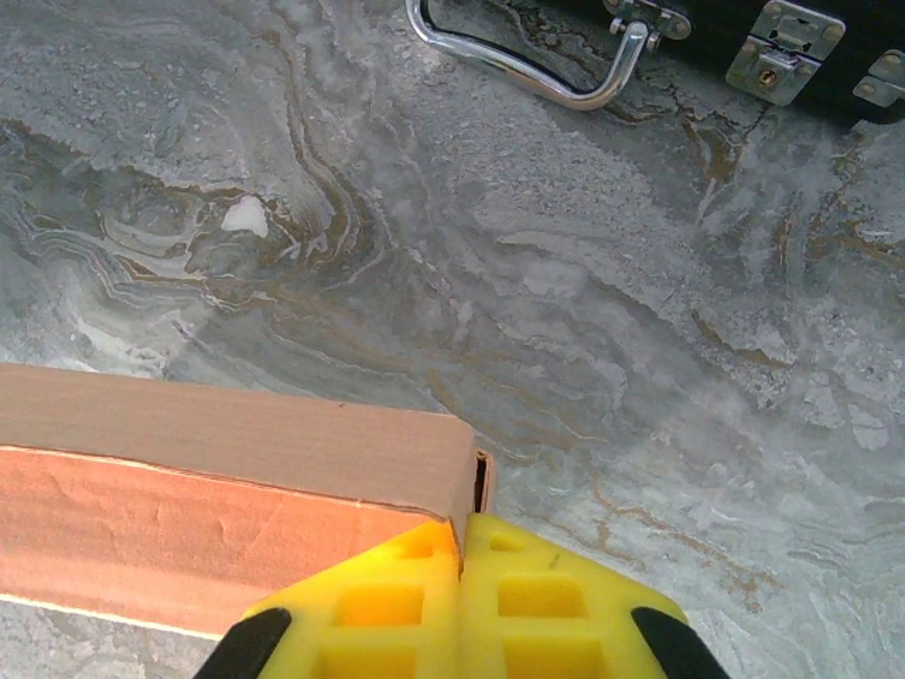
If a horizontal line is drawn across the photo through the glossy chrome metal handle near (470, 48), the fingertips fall below it.
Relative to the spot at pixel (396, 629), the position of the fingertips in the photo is higher.
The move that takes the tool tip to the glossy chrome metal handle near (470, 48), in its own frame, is 0.6cm to the right, 8.4cm up and 19.7cm forward.
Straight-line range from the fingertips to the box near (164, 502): 5.8cm.
